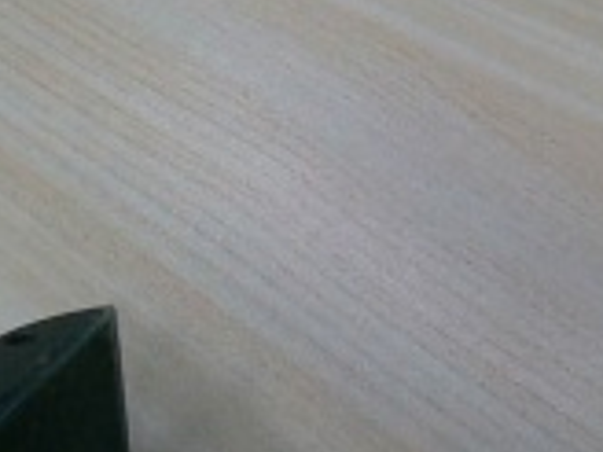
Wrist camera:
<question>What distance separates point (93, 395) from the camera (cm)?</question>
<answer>7.7 cm</answer>
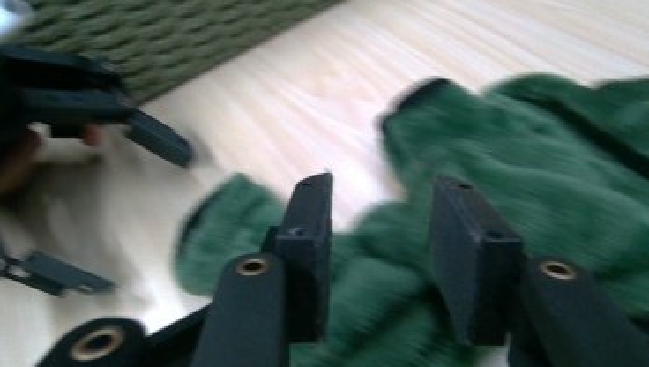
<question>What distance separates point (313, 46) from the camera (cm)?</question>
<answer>30.3 cm</answer>
